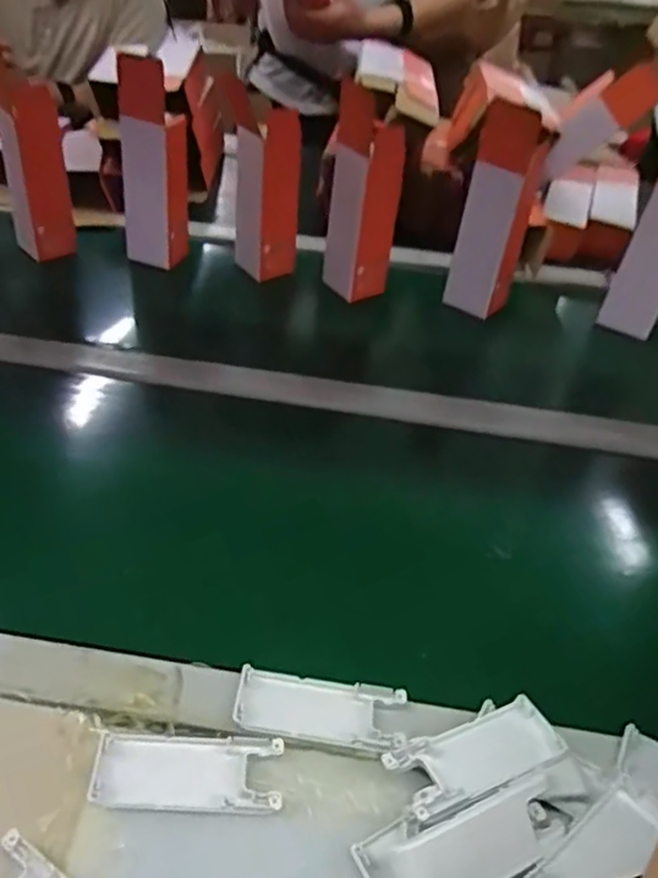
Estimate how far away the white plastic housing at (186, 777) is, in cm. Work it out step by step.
Endpoints: (88, 786), (280, 794)
Real span ≈ 11.2 cm
Span in the image = sqrt((280 - 88)^2 + (794 - 786)^2) = 192 px
Focal length ≈ 690 px
Distance = focal length * real span / span in the image = 690 * 11.2 / 192 = 40.2 cm
